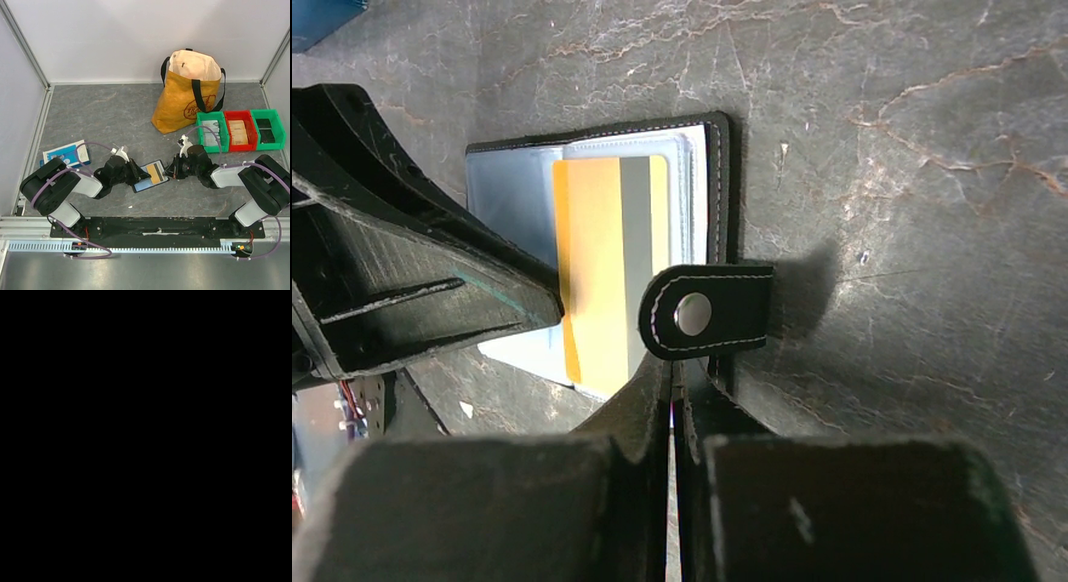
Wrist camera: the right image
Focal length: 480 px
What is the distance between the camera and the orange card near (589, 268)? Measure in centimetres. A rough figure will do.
The orange card near (589, 268) sits 17cm from the camera.

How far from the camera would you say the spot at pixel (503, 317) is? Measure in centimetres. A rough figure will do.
The distance from the camera to the spot at pixel (503, 317) is 17cm.

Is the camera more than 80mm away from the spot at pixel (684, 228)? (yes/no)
Yes

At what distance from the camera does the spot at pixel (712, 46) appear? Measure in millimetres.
From where the picture was taken, the spot at pixel (712, 46) is about 135mm away.

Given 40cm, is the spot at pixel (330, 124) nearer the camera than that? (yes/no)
Yes

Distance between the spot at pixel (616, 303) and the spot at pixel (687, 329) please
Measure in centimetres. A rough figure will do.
The straight-line distance between the spot at pixel (616, 303) and the spot at pixel (687, 329) is 7cm.

